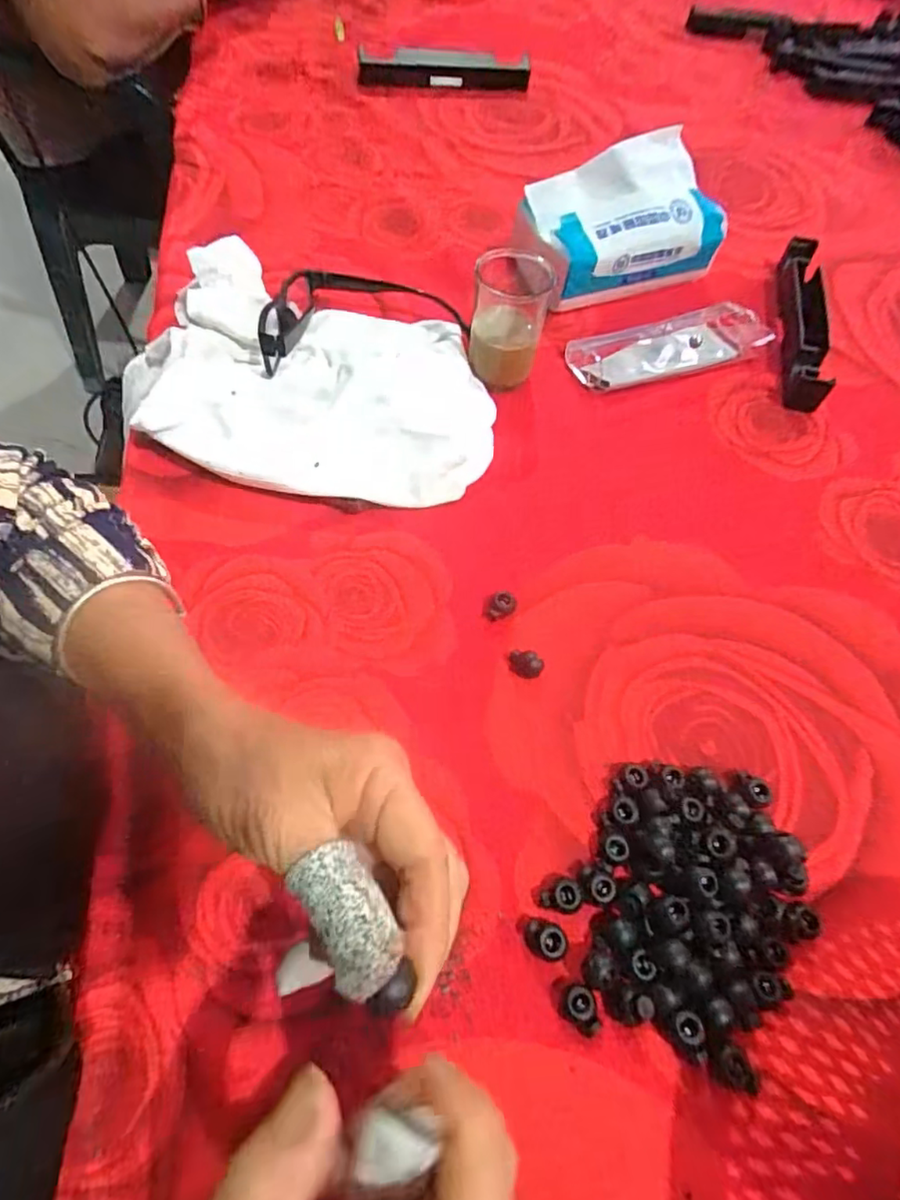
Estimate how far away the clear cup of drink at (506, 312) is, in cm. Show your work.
Edge pixels: (514, 248), (502, 392)
Real size ≈ 10.4 cm
Size in the image = √((514 - 502)² + (392 - 248)²) = 144 px
Focal length ≈ 580 px
Depth = focal length · real size / size in the image = 580 · 10.4 / 144 = 41.9 cm
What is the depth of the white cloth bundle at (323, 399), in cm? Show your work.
Edge pixels: (149, 342), (483, 476)
Real size ≈ 24.7 cm
Size in the image = √((483 - 149)² + (476 - 342)²) = 360 px
Depth = focal length · real size / size in the image = 580 · 24.7 / 360 = 39.8 cm
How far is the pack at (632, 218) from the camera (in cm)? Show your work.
Edge pixels: (513, 246), (692, 164)
Real size ≈ 16.2 cm
Size in the image = √((692 - 513)² + (246 - 164)²) = 197 px
Depth = focal length · real size / size in the image = 580 · 16.2 / 197 = 47.7 cm
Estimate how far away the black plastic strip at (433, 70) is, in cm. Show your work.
Edge pixels: (357, 66), (530, 73)
Real size ≈ 20.2 cm
Size in the image = √((530 - 357)² + (73 - 66)²) = 173 px
Depth = focal length · real size / size in the image = 580 · 20.2 / 173 = 67.7 cm
